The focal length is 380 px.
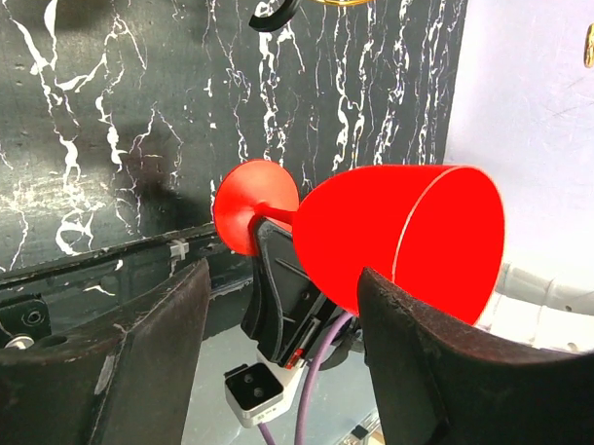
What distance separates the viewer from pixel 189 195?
36.0 cm

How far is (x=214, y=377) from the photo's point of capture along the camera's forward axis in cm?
44.4

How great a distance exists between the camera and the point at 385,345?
0.341ft

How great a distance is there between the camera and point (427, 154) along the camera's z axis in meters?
0.748

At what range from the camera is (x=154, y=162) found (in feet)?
1.066

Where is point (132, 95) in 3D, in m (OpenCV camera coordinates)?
(-0.130, -0.101, 0.298)

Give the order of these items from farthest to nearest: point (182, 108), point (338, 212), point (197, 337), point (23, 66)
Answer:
point (182, 108)
point (23, 66)
point (338, 212)
point (197, 337)

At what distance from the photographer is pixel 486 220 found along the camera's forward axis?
0.608ft

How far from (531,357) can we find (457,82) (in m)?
0.826

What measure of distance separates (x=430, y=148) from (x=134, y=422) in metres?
0.762

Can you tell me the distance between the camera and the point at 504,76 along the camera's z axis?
73.3 cm

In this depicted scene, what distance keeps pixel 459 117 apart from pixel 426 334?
825mm

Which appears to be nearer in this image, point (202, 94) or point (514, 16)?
point (202, 94)

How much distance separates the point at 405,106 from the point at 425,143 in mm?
119

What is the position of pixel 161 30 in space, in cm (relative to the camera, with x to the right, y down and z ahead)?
(-10.9, -15.5, 30.1)

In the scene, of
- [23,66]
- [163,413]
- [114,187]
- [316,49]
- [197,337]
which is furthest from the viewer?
[316,49]

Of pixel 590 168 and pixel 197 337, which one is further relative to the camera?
pixel 590 168

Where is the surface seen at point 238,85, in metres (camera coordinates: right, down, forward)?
(-0.058, -0.135, 0.372)

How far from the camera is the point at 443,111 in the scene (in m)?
0.756

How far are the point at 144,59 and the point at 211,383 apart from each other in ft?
1.150

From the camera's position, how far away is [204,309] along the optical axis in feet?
0.449

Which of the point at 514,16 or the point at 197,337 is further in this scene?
the point at 514,16

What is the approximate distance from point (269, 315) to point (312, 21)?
1.066ft
